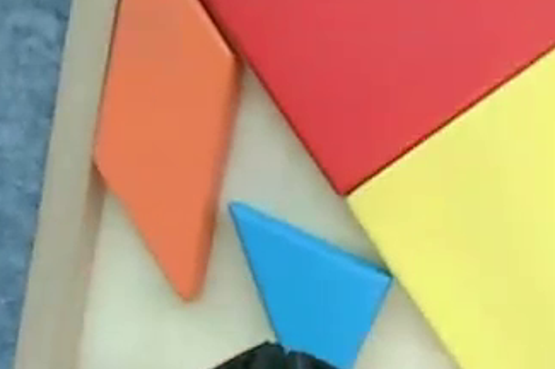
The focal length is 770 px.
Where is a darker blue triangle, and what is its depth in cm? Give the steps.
Position in the image: (321, 294)
Edges: (272, 325), (314, 237)
Span in pixels = sqrt((314 - 272)^2 + (325 - 237)^2) = 98 px
True span: about 1.9 cm
Distance from the camera = focal length * true span / span in pixels = 770 * 1.9 / 98 = 14.9 cm
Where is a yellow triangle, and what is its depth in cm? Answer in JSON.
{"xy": [496, 221], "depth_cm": 13.6}
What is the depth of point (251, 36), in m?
0.14
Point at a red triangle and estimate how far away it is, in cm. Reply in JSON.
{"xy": [374, 33], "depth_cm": 14.0}
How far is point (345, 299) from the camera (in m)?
0.14
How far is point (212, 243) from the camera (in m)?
0.15
